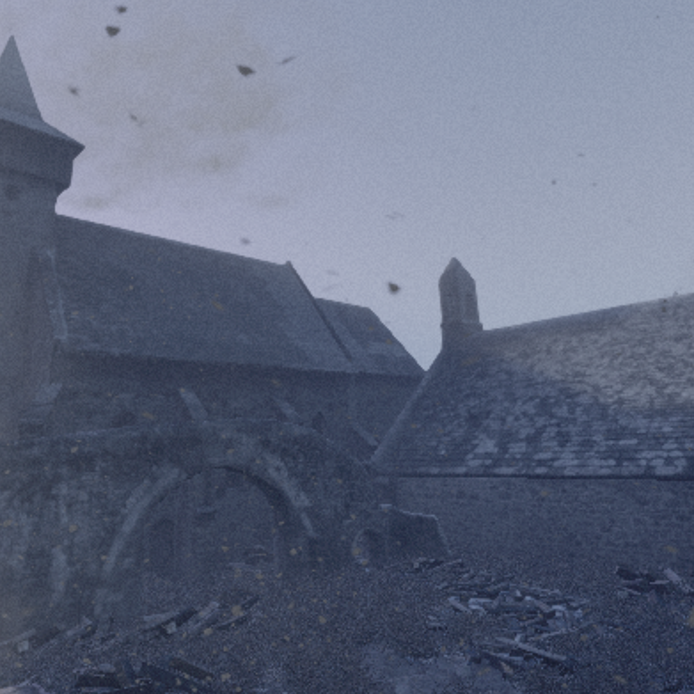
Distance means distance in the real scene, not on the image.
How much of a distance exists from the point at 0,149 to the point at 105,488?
42.3 ft

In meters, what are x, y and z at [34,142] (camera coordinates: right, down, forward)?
(-11.32, -7.41, 19.66)

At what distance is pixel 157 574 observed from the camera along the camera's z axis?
59.8 feet

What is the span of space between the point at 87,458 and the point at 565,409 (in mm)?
15805

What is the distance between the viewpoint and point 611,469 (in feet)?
58.2

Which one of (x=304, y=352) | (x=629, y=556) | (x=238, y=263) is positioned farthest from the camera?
(x=238, y=263)

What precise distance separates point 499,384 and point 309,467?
10134 mm

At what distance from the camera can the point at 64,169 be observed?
20317 millimetres

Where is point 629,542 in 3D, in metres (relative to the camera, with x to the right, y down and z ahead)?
(8.20, 5.62, 17.38)

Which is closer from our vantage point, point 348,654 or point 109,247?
point 348,654

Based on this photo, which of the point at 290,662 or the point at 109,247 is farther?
the point at 109,247

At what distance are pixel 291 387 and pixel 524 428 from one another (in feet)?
30.1

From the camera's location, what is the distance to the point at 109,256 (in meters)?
21.7

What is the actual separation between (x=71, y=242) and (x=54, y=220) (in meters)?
1.22

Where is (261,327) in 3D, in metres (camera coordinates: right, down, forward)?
(-3.72, -0.91, 24.47)

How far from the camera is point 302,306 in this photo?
28.0 meters

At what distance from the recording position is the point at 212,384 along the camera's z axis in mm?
20934

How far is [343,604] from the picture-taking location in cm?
1384

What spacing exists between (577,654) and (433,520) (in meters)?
8.24

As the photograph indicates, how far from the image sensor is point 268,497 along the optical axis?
17.4m

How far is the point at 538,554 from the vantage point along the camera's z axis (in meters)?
19.0

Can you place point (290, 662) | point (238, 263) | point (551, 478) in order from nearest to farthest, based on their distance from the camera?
1. point (290, 662)
2. point (551, 478)
3. point (238, 263)

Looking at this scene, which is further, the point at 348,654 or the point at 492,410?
the point at 492,410
